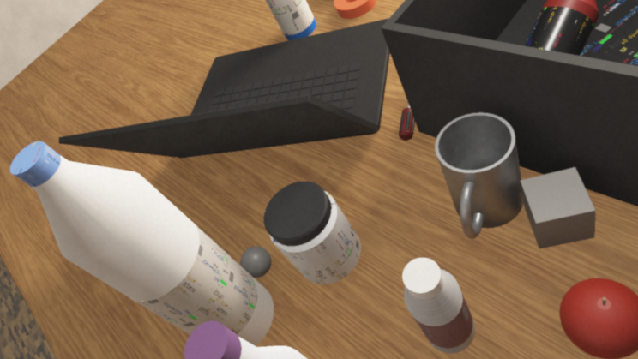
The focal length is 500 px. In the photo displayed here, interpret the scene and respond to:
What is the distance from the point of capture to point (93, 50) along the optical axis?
1179 mm

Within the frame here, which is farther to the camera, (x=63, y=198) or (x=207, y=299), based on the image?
(x=207, y=299)

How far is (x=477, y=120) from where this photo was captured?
0.494 metres

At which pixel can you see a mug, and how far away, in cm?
(487, 184), 46.5 cm

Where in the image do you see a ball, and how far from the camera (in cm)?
[255,261], 57.6 cm

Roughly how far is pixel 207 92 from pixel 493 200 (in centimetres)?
54.8

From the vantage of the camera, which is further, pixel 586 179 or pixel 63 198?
pixel 586 179

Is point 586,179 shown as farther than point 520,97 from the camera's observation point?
Yes

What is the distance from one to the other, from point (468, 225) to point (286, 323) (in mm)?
227

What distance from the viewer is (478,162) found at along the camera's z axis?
548 mm

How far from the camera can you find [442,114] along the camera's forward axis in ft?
1.869

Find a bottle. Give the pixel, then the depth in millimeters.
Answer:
(143,245), 396 millimeters

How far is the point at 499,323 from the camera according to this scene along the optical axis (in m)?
0.467

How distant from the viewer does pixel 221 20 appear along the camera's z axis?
1017 millimetres

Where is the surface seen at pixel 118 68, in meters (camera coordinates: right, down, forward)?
(-0.439, -0.242, 1.071)

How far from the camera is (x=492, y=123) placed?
19.24 inches

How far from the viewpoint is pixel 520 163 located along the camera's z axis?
547 mm

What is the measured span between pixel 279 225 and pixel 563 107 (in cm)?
28.4

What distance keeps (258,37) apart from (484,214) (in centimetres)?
58.7

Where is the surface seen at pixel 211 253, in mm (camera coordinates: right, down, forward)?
(-103, 70, 472)
